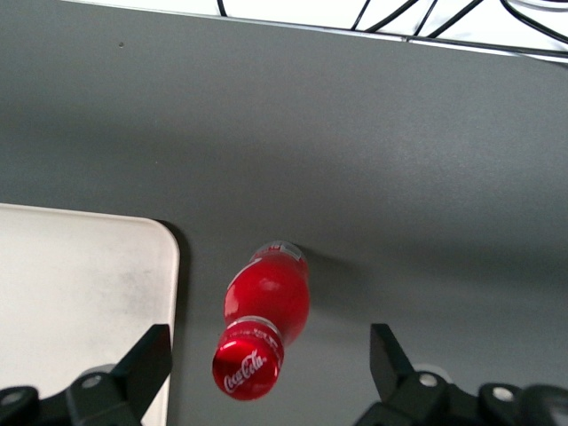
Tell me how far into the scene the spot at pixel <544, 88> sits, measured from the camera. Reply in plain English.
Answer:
I'd say 0.303 meters.
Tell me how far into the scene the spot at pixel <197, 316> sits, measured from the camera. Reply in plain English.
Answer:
I'd say 0.315 meters.
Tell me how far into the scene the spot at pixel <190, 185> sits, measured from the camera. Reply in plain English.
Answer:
I'd say 0.310 meters.
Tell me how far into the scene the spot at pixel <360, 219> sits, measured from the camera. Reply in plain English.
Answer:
I'd say 0.310 meters.
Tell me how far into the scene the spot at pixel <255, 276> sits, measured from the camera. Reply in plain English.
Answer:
I'd say 0.183 meters.
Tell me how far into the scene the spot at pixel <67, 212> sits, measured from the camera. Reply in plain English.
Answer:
I'd say 0.310 meters.
